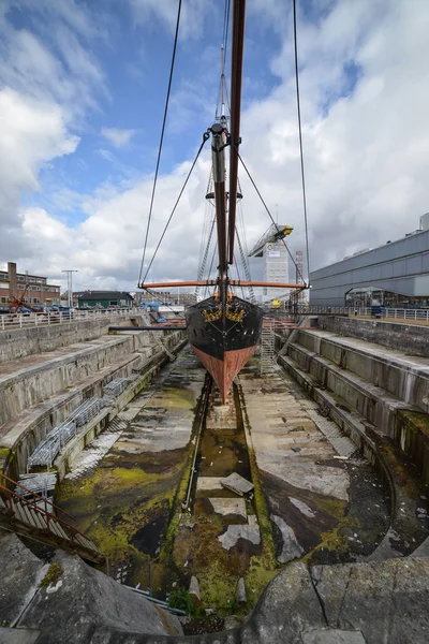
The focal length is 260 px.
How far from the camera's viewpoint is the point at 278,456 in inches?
388

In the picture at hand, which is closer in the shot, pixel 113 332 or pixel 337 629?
pixel 337 629

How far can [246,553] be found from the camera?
597 cm

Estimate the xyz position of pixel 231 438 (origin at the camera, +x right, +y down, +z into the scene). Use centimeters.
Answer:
(73, 510, 1152)

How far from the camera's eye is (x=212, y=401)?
15.1 metres

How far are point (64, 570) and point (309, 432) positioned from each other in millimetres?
10700

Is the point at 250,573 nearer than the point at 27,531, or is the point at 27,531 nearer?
the point at 27,531

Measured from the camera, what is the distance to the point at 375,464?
8750mm

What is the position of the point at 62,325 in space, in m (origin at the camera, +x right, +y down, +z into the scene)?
(-9.55, 0.24, 16.55)

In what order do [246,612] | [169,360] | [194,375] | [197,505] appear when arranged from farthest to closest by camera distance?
1. [169,360]
2. [194,375]
3. [197,505]
4. [246,612]

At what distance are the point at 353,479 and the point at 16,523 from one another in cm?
896

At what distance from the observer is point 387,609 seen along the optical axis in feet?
7.98

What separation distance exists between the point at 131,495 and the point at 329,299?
144 feet

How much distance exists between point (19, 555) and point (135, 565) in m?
3.69

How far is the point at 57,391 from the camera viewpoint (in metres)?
11.3

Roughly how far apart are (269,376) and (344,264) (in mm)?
28044

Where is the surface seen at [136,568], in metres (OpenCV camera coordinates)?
(-1.69, 5.36, 5.73)

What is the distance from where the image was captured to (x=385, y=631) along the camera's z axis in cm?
224

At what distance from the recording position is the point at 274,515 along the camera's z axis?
7078mm

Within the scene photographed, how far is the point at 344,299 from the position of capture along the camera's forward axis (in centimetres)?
4019

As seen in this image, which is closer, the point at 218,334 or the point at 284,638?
the point at 284,638

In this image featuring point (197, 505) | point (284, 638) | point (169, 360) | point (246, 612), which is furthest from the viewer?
point (169, 360)

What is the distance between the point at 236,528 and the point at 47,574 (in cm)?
507
